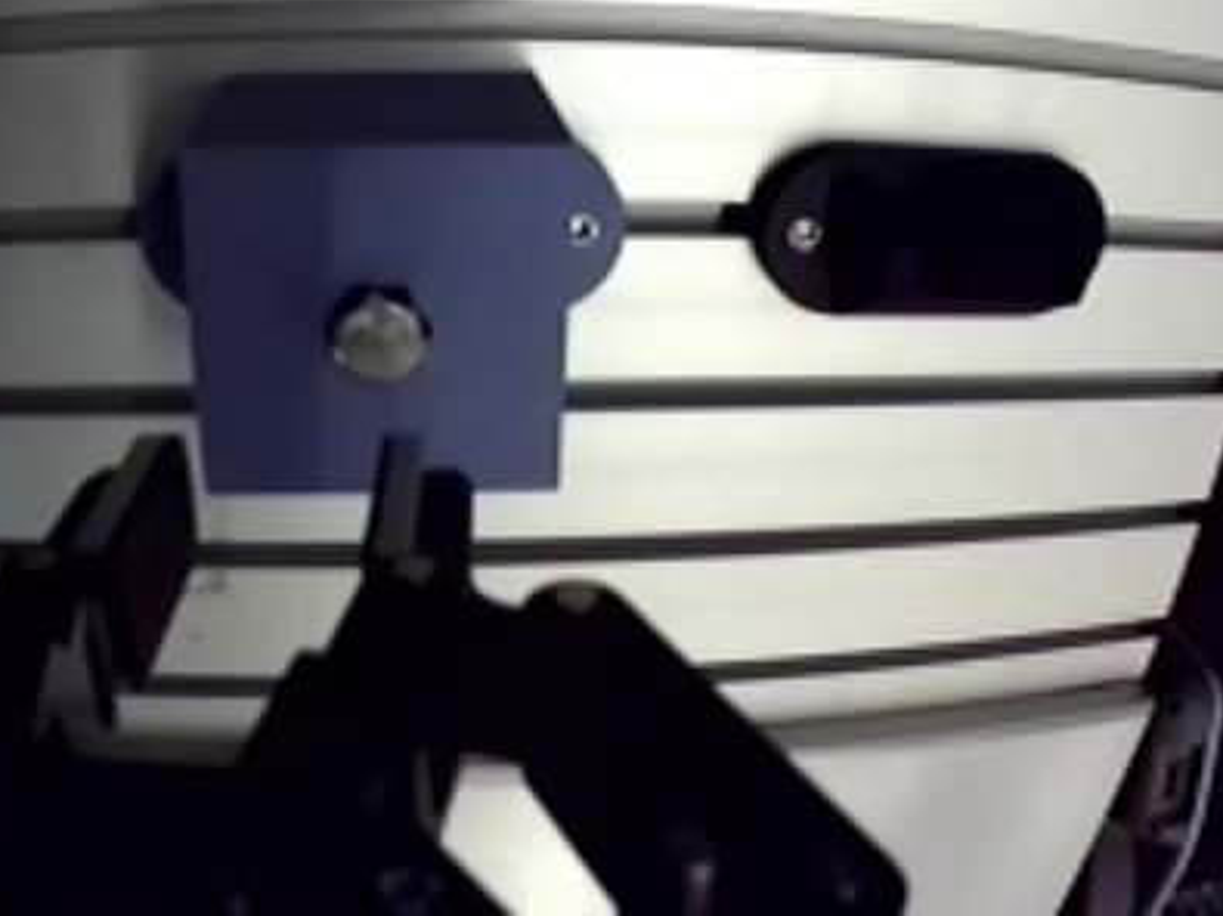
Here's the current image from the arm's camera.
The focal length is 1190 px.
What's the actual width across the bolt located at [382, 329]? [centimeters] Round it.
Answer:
2 centimeters
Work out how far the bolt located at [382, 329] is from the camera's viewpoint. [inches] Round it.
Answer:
9 inches
